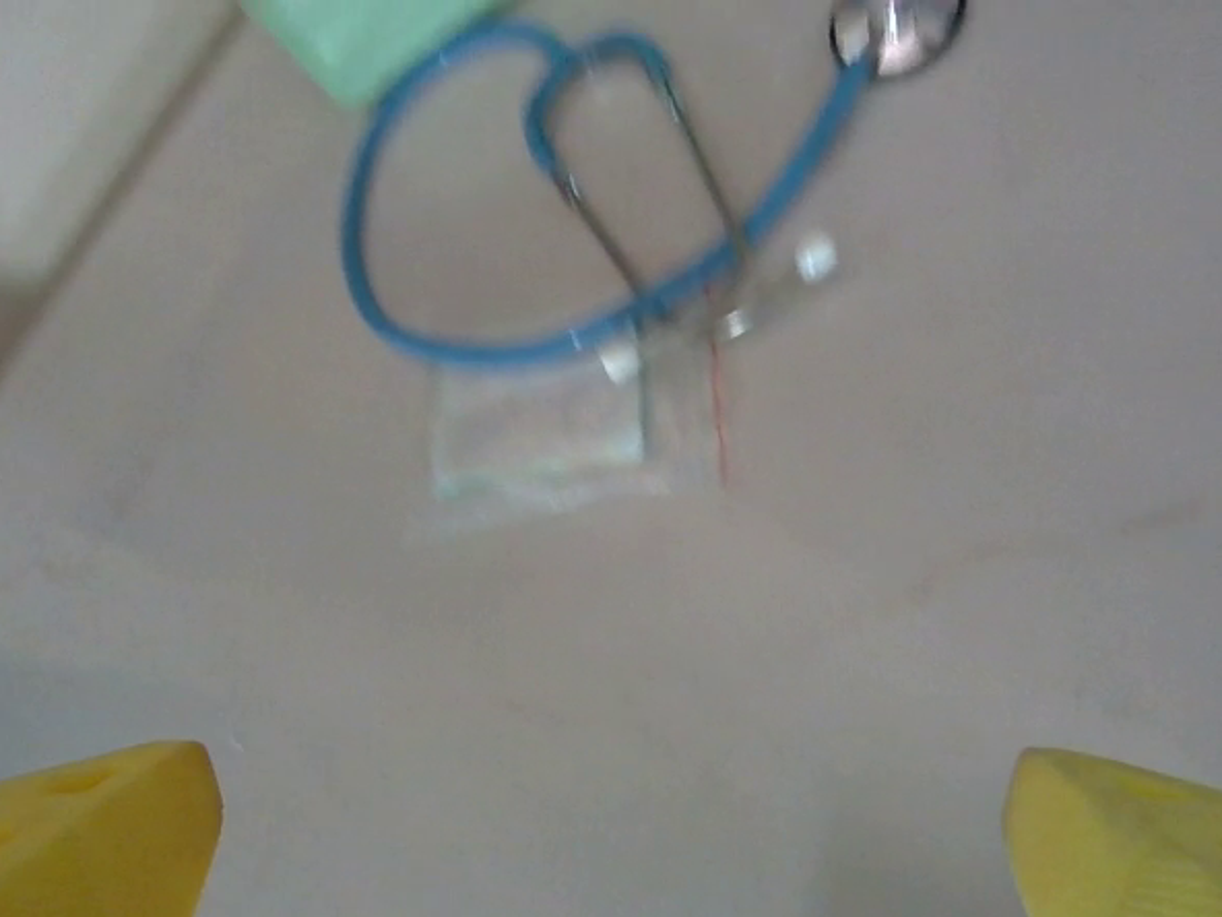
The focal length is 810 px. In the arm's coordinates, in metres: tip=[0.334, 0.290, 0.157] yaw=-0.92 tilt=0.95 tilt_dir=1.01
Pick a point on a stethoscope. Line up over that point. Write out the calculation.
Stethoscope: at (882, 40)
Spot straight below the gripper: (844, 816)
Error right in the image: about 0.042 m
Error up in the image: about 0.252 m
Image right, in the arm's axes = (cos(yaw), sin(yaw)) = (cos(-0.92), sin(-0.92)) = (0.606, -0.796)
Image up, in the arm's axes = (-sin(yaw), cos(yaw)) = (0.796, 0.606)
Move = error right * image right + error up * image up = 0.042 * (0.606, -0.796) + 0.252 * (0.796, 0.606) = (0.226, 0.119) m
New position = tip + move = (0.334, 0.290) + (0.226, 0.119) = (0.560, 0.409) m
Distance to move = sqrt(0.226^2 + 0.119^2) = 0.255 m
Lined up already (within 0.02 m)? 0.255 >= 0.02, so no
